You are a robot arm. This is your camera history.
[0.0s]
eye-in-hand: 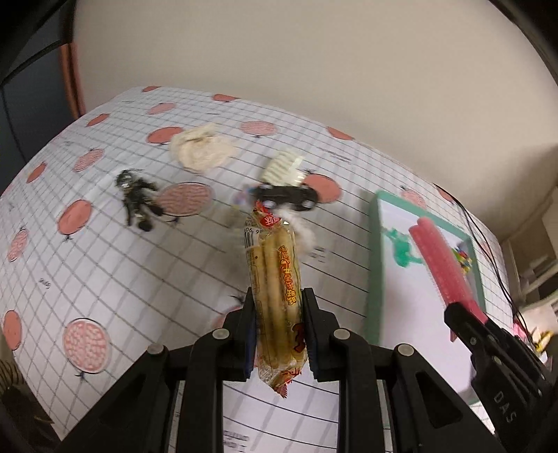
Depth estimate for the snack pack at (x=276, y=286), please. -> 10.1 centimeters
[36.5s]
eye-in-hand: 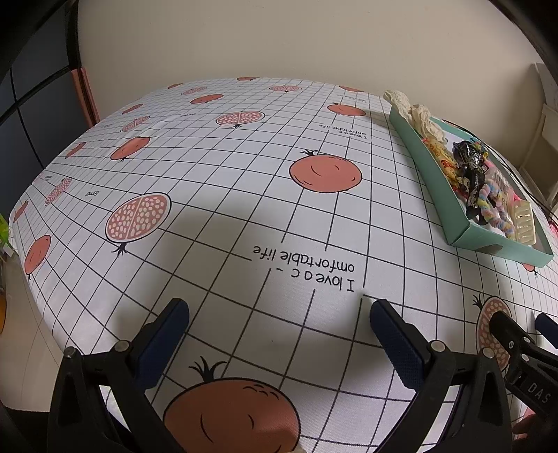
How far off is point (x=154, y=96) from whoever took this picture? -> 49.2 centimeters
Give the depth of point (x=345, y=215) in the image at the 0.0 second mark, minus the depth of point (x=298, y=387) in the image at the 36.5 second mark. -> 19.2 centimeters
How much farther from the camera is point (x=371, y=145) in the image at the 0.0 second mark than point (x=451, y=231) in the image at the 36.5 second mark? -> 30.5 centimeters
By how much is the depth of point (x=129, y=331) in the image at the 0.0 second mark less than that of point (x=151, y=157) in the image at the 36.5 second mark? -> 6.9 centimeters
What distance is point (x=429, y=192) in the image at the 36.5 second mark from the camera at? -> 17.9 centimeters
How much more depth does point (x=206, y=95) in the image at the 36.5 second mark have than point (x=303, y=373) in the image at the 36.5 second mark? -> 30.0 centimeters
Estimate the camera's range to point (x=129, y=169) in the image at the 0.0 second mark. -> 26.2 centimeters
